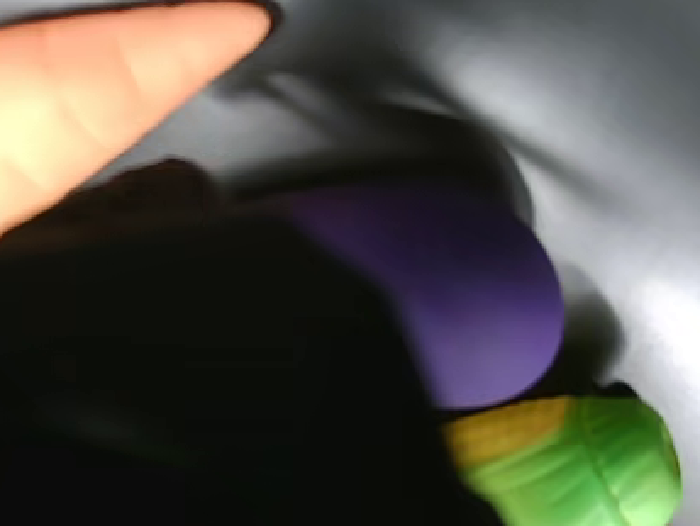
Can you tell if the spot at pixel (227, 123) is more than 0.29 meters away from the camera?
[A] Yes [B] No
B
